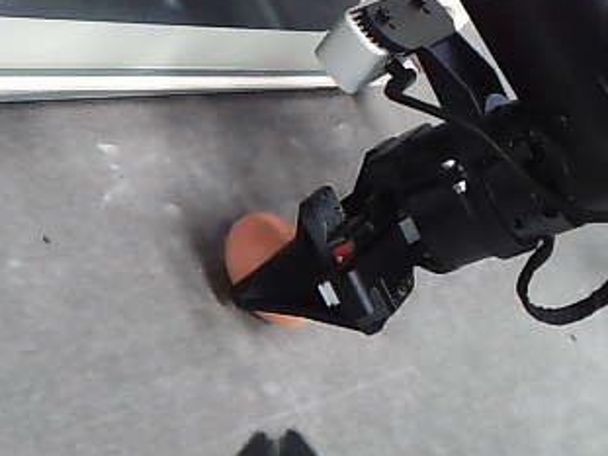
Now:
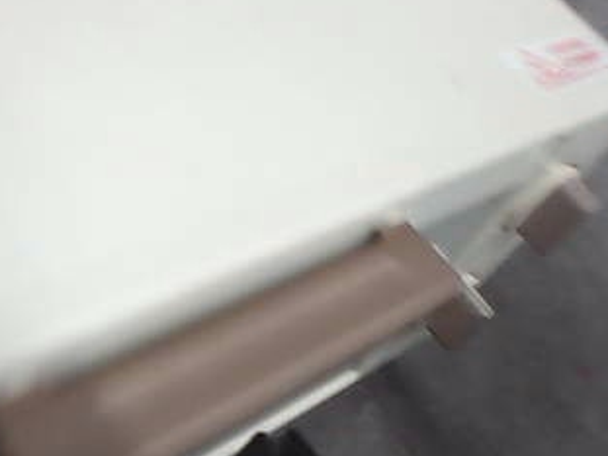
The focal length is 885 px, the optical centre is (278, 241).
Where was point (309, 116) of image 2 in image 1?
out of view
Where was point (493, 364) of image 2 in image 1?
hidden
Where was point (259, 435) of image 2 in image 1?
on the gripper
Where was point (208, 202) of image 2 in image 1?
out of view
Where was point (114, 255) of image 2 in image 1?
out of view
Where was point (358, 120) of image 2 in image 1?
out of view
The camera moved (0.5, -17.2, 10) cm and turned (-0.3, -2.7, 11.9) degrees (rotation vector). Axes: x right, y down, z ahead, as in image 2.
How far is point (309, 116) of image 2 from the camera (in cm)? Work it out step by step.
Match in image 1: out of view, so can't triangulate
Depth by eye ≈ 24.9 cm
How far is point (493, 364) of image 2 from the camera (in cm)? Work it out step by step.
Match in image 1: hidden, so can't triangulate
Depth by eye ≈ 51.3 cm
